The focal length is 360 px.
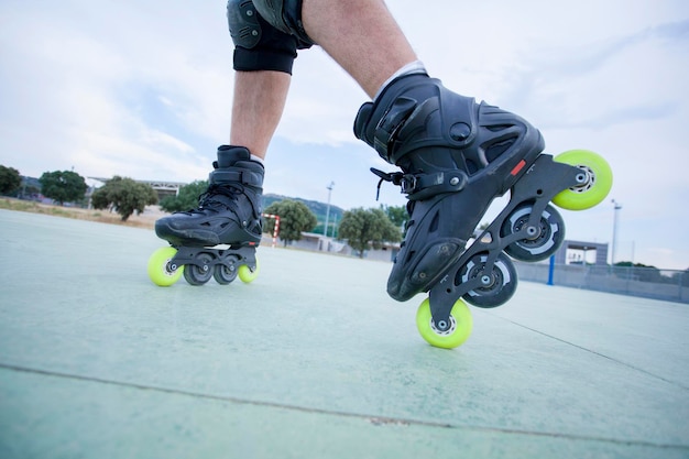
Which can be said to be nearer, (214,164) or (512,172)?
(512,172)

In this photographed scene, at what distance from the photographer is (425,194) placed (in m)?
0.84

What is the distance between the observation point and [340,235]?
112 feet

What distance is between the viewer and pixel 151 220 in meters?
29.0

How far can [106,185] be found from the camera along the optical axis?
83.7 ft

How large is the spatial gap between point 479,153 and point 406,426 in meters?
0.64

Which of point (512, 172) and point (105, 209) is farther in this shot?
point (105, 209)

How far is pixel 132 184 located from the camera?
999 inches

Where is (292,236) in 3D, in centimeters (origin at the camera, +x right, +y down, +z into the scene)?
(-463, 59, 3219)

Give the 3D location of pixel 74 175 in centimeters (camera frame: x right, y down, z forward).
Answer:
(-2885, -576, 3878)

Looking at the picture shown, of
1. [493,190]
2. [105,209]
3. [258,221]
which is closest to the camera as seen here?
[493,190]

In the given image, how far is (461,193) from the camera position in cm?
82

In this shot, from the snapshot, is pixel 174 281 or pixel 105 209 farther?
pixel 105 209

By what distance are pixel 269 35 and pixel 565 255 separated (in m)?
32.9

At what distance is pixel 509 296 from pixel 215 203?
101 cm

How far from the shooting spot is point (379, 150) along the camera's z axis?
0.94 metres

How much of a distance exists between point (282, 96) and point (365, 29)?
68 centimetres

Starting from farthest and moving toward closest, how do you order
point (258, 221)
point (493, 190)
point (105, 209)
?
point (105, 209) > point (258, 221) > point (493, 190)

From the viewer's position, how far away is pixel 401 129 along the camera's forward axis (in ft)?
2.80

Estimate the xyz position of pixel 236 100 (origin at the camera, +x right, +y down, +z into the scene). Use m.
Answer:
(-0.44, -0.52, 1.46)

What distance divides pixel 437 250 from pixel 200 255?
88cm

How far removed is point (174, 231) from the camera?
1135 millimetres

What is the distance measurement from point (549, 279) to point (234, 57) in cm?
1231
